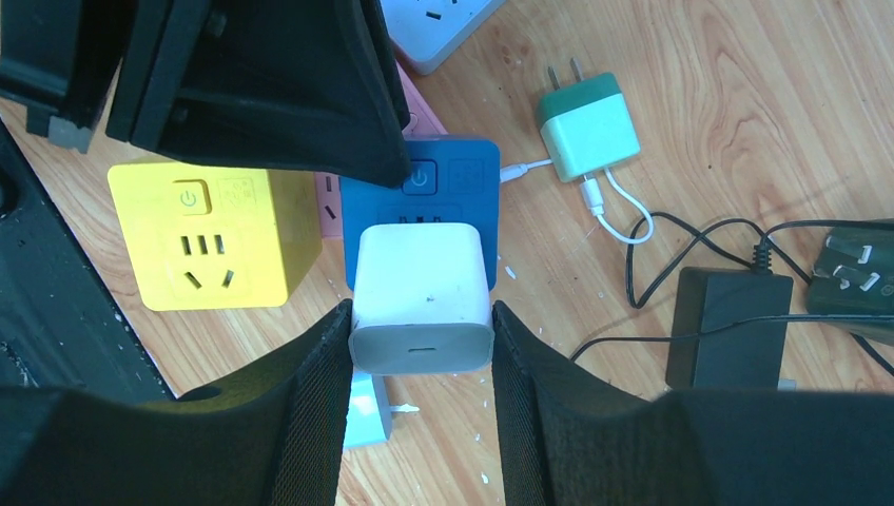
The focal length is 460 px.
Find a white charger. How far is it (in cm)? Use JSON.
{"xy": [420, 315], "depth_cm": 12.6}
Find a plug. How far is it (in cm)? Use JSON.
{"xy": [585, 123], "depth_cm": 22.8}
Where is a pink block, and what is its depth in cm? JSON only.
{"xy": [330, 210], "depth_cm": 22.6}
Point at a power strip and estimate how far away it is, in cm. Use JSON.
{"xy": [429, 25], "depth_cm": 22.7}
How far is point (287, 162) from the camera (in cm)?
13.6
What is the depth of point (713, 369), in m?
0.234
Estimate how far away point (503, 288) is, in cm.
26.3
